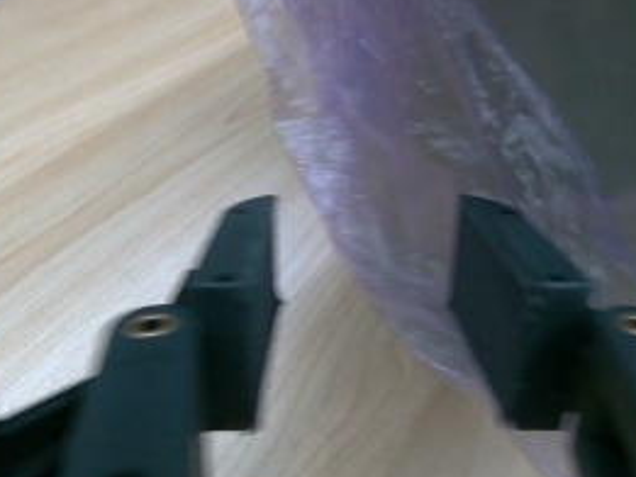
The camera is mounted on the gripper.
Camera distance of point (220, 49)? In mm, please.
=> Looks like 310 mm.
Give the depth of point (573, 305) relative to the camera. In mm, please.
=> That's 78 mm.
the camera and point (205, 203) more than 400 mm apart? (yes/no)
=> no
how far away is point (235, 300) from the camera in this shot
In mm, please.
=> The depth is 80 mm.
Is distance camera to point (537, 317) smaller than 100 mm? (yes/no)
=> yes
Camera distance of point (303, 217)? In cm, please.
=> It's roughly 23.5 cm from the lens.
